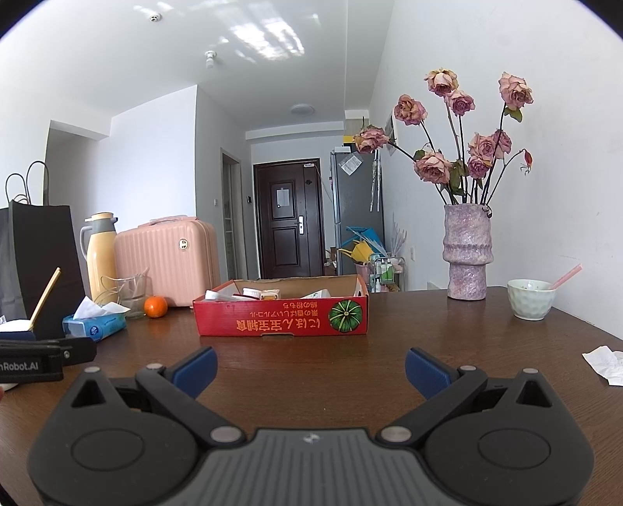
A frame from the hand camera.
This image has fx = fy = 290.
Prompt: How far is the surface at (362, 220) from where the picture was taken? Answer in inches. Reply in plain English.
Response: The distance between the lens and the surface at (362, 220) is 125.0 in.

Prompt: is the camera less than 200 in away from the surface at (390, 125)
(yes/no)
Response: Yes

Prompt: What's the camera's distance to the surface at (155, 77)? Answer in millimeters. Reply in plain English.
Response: Seen from the camera, the surface at (155, 77) lies at a depth of 2152 mm.

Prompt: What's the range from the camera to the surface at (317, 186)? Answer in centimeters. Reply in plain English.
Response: The camera sees the surface at (317, 186) at a depth of 475.5 cm.

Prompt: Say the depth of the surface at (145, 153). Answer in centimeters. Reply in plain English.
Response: The surface at (145, 153) is at a depth of 270.3 cm.

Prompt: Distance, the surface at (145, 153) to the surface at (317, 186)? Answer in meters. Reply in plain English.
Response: The direct distance between the surface at (145, 153) and the surface at (317, 186) works out to 2.885 m.

